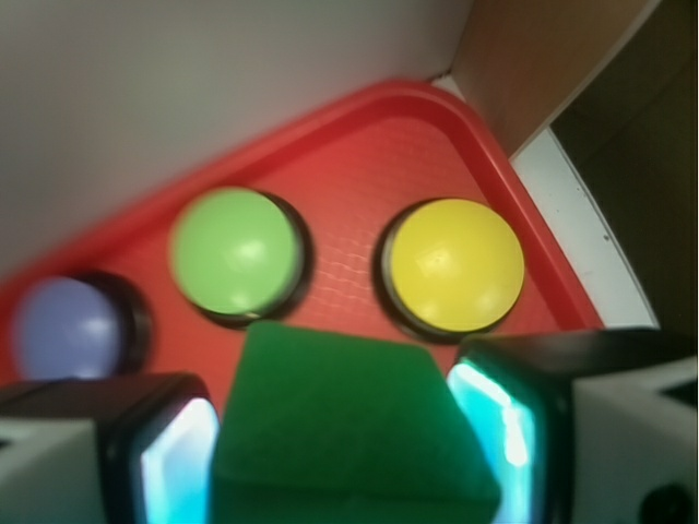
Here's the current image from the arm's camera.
viewer distance to pixel (498,158) - 21.8 centimetres.
viewer distance to pixel (634,235) - 25.0 centimetres.
pixel (253,76)/pixel (356,263) farther from lens - Pixel (356,263).
